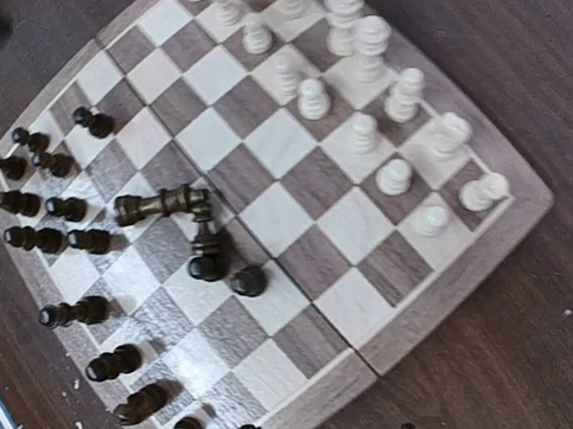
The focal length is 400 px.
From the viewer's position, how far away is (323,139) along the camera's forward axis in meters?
0.22

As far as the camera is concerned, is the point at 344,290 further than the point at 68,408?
No

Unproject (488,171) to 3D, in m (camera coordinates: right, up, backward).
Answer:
(0.111, 0.025, -0.202)

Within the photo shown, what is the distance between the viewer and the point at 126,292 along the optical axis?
0.725 ft

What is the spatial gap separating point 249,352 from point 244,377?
0.57 inches

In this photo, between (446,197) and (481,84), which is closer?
(446,197)

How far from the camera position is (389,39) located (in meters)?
0.22

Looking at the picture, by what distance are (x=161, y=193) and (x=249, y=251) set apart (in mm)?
57

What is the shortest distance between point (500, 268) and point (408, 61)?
5.34 inches

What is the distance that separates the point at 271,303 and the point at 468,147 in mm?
137

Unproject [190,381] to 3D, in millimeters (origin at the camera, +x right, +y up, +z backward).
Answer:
(-55, -93, -209)

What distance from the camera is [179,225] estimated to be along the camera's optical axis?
0.22m

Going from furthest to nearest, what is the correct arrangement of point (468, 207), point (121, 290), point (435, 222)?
point (121, 290) > point (468, 207) > point (435, 222)

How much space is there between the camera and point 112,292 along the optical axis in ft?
0.73

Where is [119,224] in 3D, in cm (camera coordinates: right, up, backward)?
(-9.4, -0.5, -21.3)

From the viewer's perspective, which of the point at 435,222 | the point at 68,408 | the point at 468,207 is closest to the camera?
the point at 435,222

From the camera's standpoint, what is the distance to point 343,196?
0.21m

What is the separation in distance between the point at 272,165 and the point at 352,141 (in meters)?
0.04

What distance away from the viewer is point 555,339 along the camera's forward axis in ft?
0.68

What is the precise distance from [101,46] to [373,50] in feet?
0.61

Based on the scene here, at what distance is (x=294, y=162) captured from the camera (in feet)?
0.71

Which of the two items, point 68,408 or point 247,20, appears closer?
point 247,20

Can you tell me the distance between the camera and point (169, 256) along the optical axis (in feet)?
0.72
